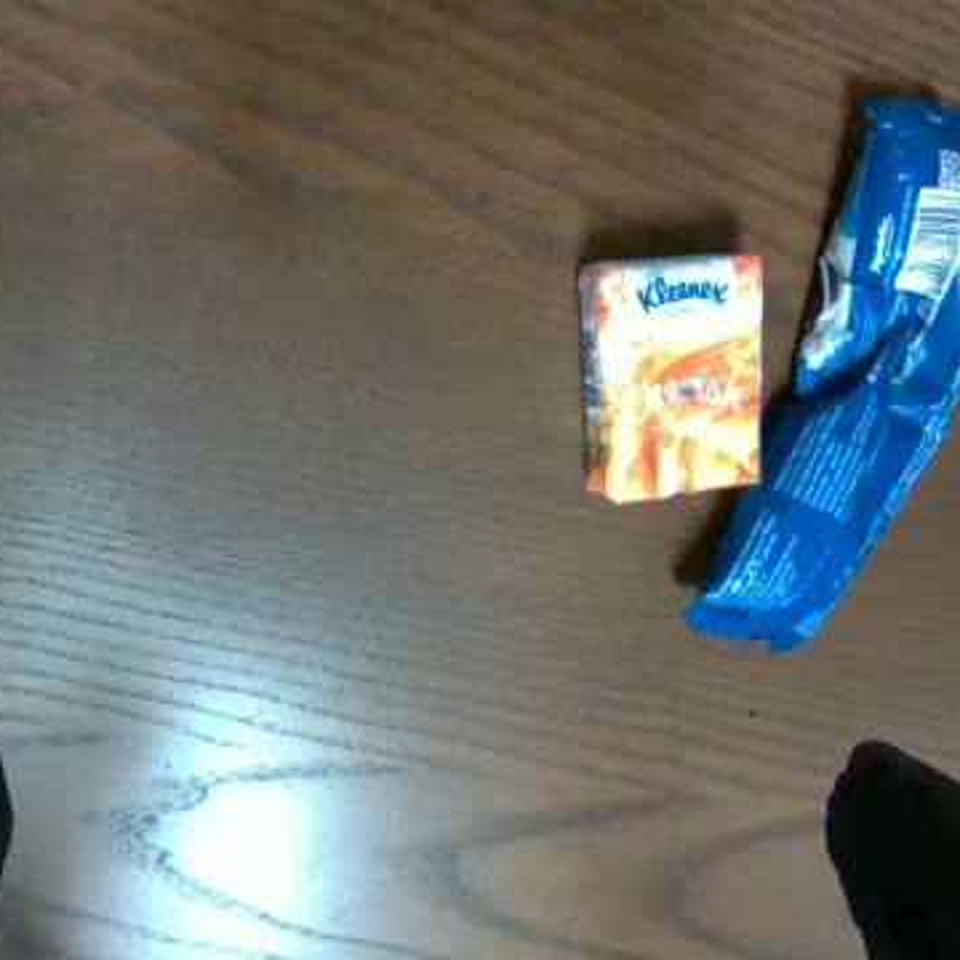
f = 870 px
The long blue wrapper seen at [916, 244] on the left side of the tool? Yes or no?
no

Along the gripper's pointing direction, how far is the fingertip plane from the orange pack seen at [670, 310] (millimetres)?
Something like 185 millimetres.

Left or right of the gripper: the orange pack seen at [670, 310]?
Right.

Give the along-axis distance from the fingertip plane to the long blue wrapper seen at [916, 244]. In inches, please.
8 inches more.

